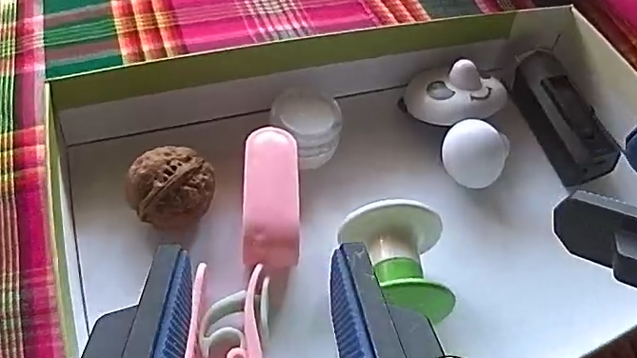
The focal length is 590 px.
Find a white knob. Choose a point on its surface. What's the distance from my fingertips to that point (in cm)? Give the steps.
Where the fingertips would meet: at (257, 265), depth ~ 13.1 cm
White knob: at (473, 153), depth ~ 20.5 cm
Forward = object depth - fingertip depth = 20.5 - 13.1 = 7.4 cm
Right of the fingertips ~ 7.9 cm
Down from the fingertips ~ -2.0 cm
Total distance = sqrt(forward**2 + right**2 + down**2) = sqrt(7.4**2 + 7.9**2 + (-2.0)**2) = 11.0 cm
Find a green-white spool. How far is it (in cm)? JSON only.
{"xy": [397, 256], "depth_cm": 16.8}
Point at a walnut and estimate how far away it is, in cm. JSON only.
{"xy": [170, 182], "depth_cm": 18.2}
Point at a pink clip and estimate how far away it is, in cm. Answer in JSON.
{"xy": [270, 199], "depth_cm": 18.0}
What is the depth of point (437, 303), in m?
0.159
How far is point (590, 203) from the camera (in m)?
0.134
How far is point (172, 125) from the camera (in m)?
0.227
